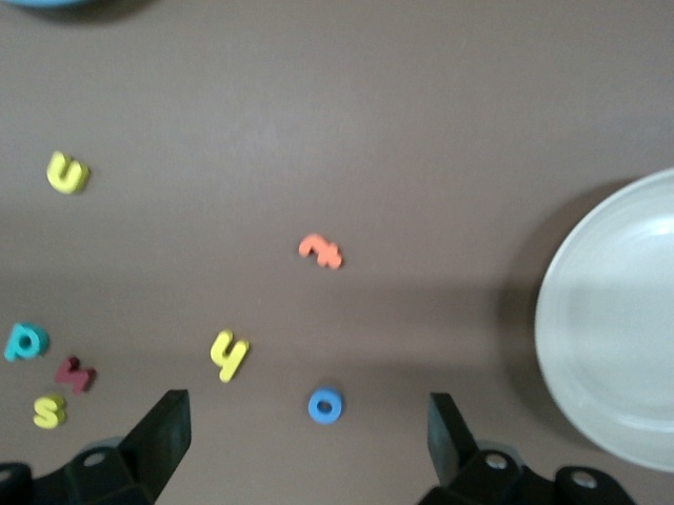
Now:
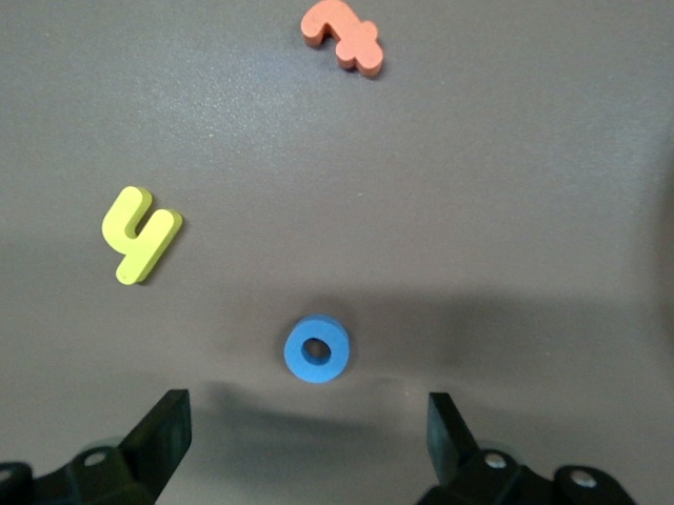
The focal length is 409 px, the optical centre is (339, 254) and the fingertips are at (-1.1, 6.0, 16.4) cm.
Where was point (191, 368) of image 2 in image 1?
[260, 422]
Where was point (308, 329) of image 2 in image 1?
[319, 396]
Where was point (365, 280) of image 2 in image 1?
[347, 367]
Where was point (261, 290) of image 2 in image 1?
[293, 377]
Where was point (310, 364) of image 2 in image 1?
[322, 414]
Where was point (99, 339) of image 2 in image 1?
[212, 411]
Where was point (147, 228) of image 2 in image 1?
[233, 352]
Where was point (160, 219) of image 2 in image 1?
[239, 346]
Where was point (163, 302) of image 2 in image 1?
[242, 388]
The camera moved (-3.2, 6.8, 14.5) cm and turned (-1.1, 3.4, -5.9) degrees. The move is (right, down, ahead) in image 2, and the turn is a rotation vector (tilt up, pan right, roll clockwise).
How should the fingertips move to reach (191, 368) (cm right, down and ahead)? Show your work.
Same point in image 1: (260, 422)
Lens distortion: small
Corrected for the turn = (260, 422) rotated by (1.1, -3.4, 5.9) degrees = (219, 405)
Shift in y = 405 − 368 = 37 px
Pixels from centre = 405 − 254 = 151 px
Depth = (focal length × move down − pixels from centre × move ahead) / shift = (409 × 6.8 − 151 × 14.5) / 37 = (2781.2 − 2189.5) / 37 = 591.7 / 37 = 16.0 cm
Right of the camera = (x − centre x) × depth / focal length = (191 − 339) × 16.0 / 409 = -5.8 cm
Down from the camera = (y − centre y) × depth / focal length = (368 − 254) × 16.0 / 409 = 4.5 cm
From the fingertips = (right, down, depth) − fingertips = (-5.8, 4.5, 16.0) − (-1.1, 6.0, 16.4) = (-4.7, -1.5, -0.4) cm
Between the fingers? maybe
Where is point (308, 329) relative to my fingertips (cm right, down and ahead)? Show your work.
Same point in image 1: (319, 396)
Lens distortion: small
Corrected for the turn = (319, 396) rotated by (1.1, -3.4, 5.9) degrees = (281, 384)
Shift in y = 384 − 329 = 55 px
Pixels from centre = 384 − 254 = 130 px
Depth = (focal length × move down − pixels from centre × move ahead) / shift = (409 × 6.8 − 130 × 14.5) / 55 = (2781.2 − 1885) / 55 = 896.2 / 55 = 16.3 cm
Right of the camera = (x − centre x) × depth / focal length = (308 − 339) × 16.3 / 409 = -1.2 cm
Down from the camera = (y − centre y) × depth / focal length = (329 − 254) × 16.3 / 409 = 3.0 cm
From the fingertips = (right, down, depth) − fingertips = (-1.2, 3.0, 16.3) − (-1.1, 6.0, 16.4) = (-0.1, -3.0, -0.1) cm
Between the fingers? no
